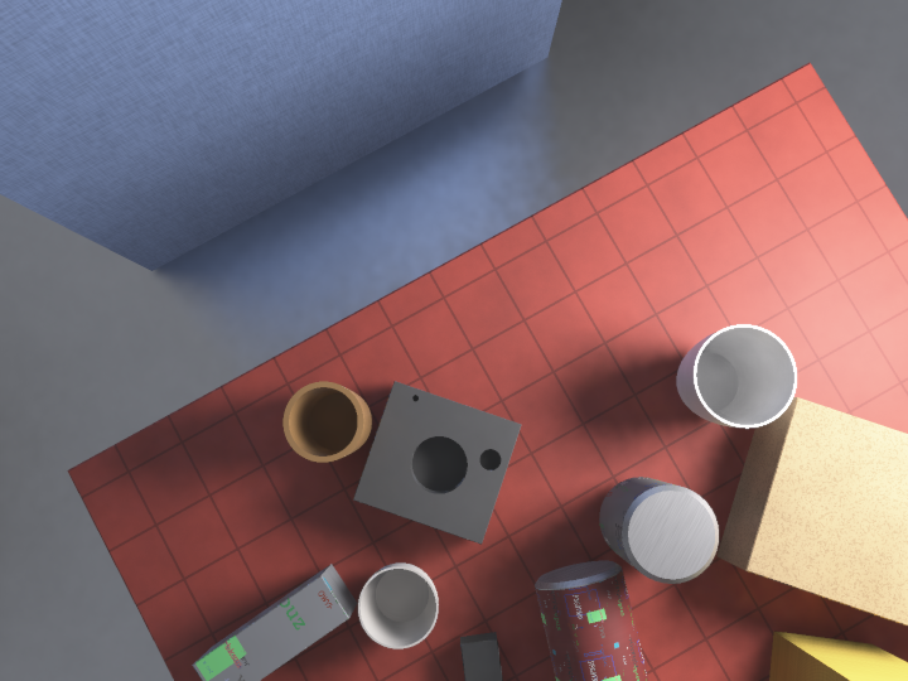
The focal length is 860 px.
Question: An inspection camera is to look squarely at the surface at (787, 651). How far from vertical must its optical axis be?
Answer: 90 degrees.

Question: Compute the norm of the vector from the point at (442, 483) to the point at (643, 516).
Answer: 17.8 cm.

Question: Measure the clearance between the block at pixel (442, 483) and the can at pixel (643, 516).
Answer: 9.2 cm.

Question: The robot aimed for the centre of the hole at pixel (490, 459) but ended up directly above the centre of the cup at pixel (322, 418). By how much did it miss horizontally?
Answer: 13.7 cm.

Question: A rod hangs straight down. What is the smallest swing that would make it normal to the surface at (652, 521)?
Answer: 0 degrees.

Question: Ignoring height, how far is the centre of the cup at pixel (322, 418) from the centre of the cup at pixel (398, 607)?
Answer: 16.0 cm.

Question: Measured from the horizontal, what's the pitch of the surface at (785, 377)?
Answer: 88 degrees.

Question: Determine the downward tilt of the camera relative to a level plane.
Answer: 84 degrees.

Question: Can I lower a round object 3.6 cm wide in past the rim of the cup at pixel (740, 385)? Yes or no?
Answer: Yes.

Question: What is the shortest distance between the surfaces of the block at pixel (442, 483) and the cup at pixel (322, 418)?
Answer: 0.8 cm.

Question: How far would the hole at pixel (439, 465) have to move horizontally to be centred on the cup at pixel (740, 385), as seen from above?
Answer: 24.9 cm.

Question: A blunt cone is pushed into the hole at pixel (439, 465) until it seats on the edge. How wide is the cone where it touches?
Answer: 4.8 cm.

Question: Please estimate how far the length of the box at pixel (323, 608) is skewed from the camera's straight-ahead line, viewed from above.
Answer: 56 degrees.

